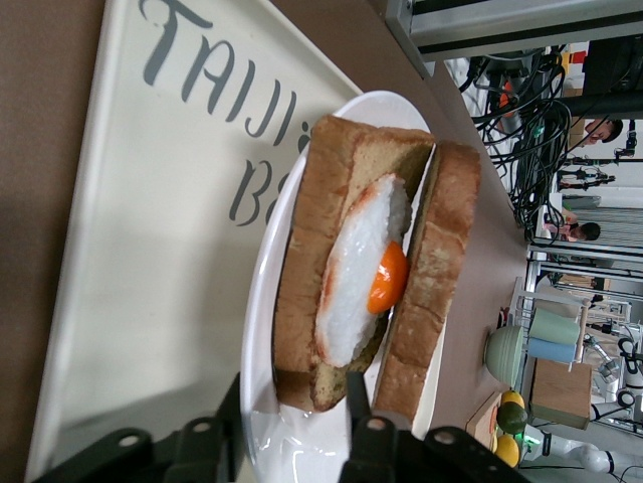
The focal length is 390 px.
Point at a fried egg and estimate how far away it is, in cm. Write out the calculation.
Position in the image: (367, 267)
Edges: (343, 365), (390, 174)
Apparent span = √((390 - 343)² + (365 - 174)²) = 197 px
Actual span ≈ 8.8 cm
Distance from the camera = focal length × actual span / apparent span = 390 × 8.8 / 197 = 17.4 cm
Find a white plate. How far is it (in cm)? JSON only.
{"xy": [295, 445], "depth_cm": 18.4}
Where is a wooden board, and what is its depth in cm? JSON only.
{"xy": [480, 427], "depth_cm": 71.8}
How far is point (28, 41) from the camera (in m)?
0.095
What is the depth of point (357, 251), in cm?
15.0
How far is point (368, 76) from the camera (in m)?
0.242
